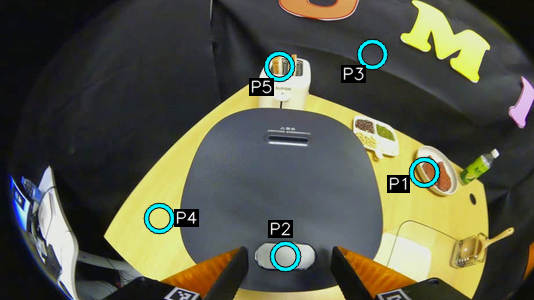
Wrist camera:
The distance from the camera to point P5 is 42.0 cm.
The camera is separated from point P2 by 11.9 cm.
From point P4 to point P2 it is 28.6 cm.
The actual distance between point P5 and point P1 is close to 48.4 cm.
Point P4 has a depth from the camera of 29.1 cm.
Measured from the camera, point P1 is 35.0 cm away.
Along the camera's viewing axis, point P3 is 47.9 cm out.
